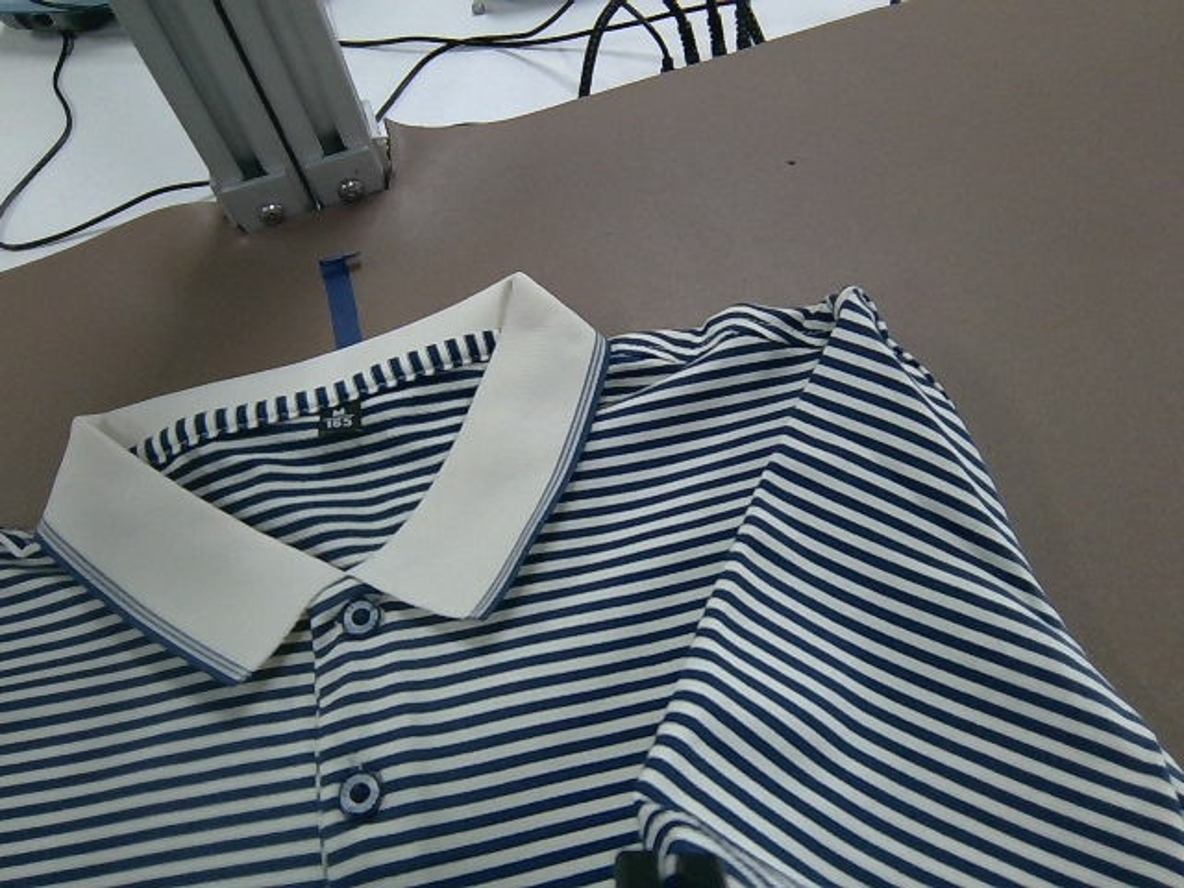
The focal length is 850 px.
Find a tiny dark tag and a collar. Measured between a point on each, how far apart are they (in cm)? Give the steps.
Tiny dark tag: pixel (339, 420), depth: about 28.8 cm
Collar: pixel (208, 583), depth: about 26.1 cm
Offset in the image plane: about 6.0 cm
Depth offset = 28.8 - 26.1 = 2.7 cm
Total distance = sqrt(offset in the image plane^2 + depth offset^2) = sqrt(6.0^2 + 2.7^2) = 6.6 cm
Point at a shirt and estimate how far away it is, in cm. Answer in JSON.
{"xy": [491, 592], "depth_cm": 24.6}
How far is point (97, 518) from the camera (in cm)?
27.3
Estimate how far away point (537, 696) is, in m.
0.24
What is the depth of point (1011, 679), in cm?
21.1
